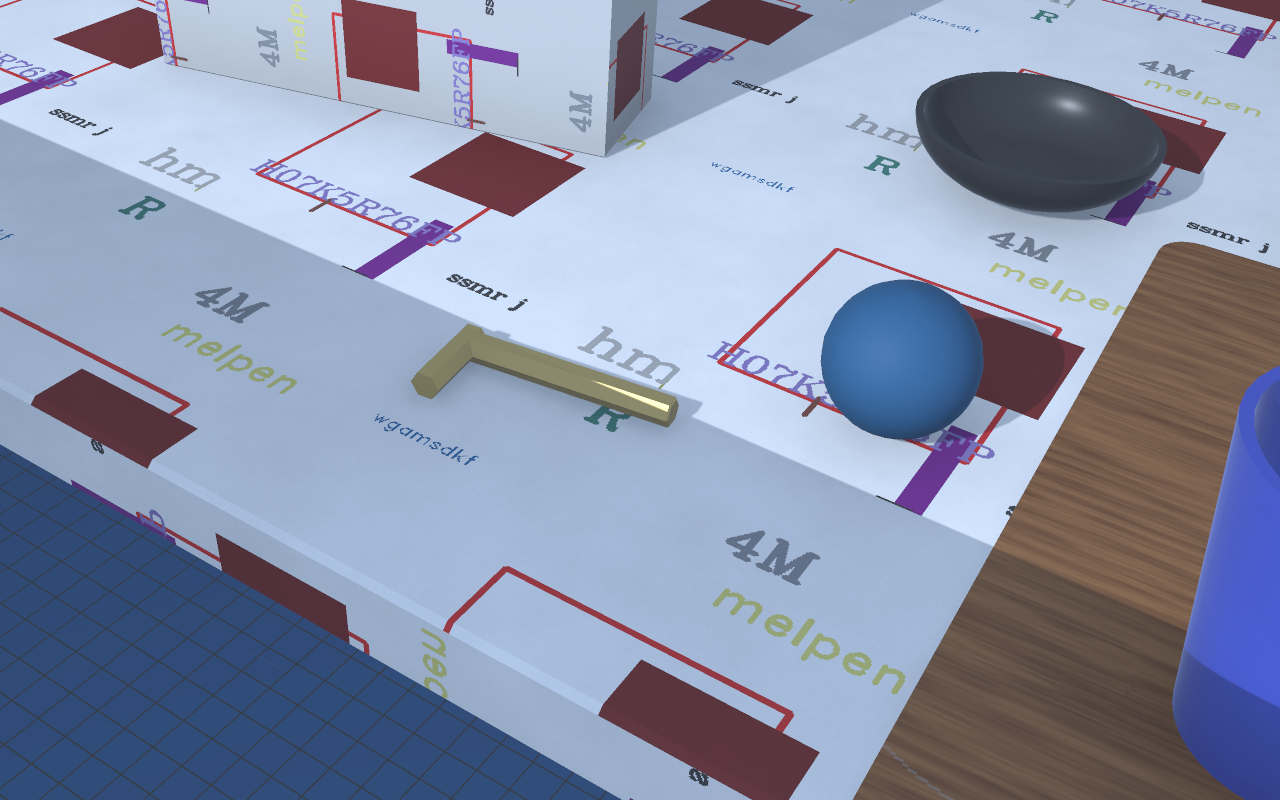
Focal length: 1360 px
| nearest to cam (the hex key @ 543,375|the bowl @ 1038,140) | The hex key. |
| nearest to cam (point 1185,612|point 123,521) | Point 1185,612. |
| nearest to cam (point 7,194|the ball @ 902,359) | The ball @ 902,359. |
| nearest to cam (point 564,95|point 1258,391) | Point 1258,391. |
